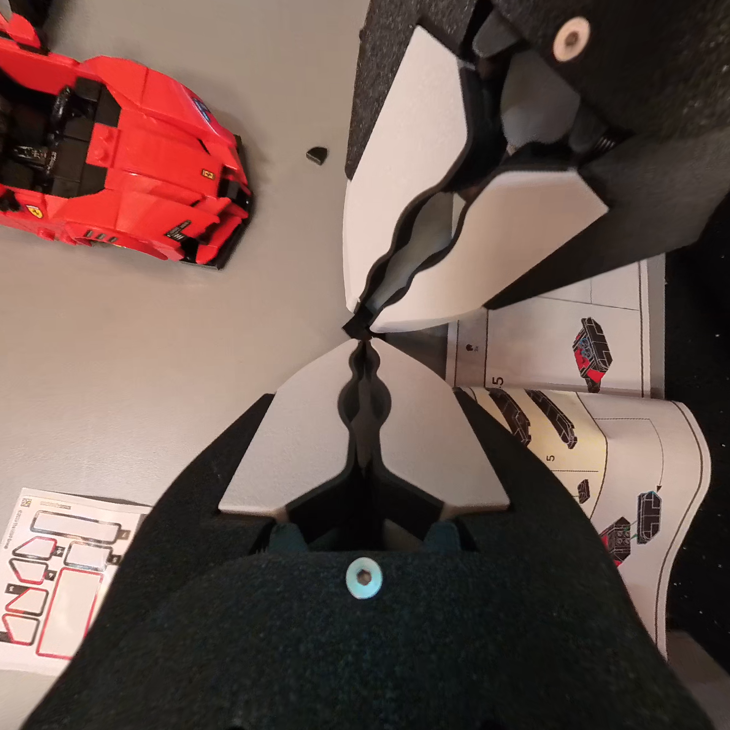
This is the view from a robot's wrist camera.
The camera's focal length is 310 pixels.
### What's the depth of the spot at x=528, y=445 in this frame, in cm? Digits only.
13.3

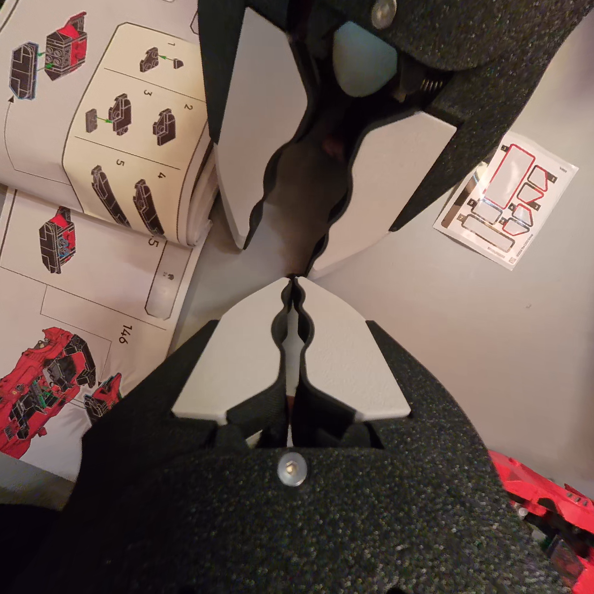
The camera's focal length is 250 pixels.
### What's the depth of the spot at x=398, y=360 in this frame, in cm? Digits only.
8.0

